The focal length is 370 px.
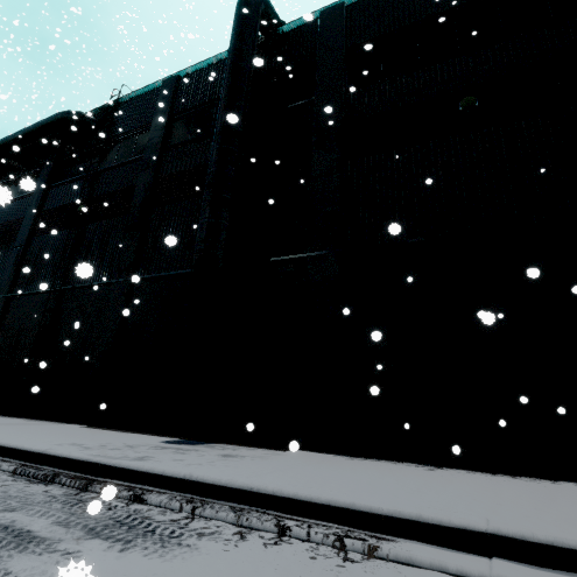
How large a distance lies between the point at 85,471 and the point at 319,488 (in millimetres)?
3507

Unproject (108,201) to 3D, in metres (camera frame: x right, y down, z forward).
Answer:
(-7.84, -3.92, 16.19)

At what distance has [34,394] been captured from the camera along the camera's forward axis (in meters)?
14.4

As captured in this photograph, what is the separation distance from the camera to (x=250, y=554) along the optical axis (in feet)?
10.7

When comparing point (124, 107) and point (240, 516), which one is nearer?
point (240, 516)

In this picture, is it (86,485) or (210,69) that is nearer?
(86,485)

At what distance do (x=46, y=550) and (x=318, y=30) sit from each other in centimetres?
1546

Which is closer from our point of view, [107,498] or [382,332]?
[107,498]

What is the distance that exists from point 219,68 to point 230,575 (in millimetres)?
17335

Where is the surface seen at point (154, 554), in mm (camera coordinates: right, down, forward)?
(-1055, 2076, 3140)

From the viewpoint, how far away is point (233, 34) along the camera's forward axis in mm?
12429

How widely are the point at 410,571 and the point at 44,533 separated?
3105mm

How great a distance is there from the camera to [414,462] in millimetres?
7953

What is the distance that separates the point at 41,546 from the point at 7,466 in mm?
3684

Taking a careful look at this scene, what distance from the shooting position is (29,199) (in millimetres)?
19704

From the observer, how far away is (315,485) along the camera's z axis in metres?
4.91

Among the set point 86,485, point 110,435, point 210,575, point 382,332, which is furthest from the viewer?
point 110,435

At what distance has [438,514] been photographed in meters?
3.62

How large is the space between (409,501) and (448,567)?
114 cm

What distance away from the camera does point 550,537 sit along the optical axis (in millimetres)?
3166

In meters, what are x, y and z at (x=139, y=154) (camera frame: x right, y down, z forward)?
(-6.70, -6.12, 16.47)

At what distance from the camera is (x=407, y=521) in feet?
12.0

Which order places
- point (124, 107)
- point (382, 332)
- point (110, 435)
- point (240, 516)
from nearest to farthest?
point (240, 516) < point (382, 332) < point (110, 435) < point (124, 107)
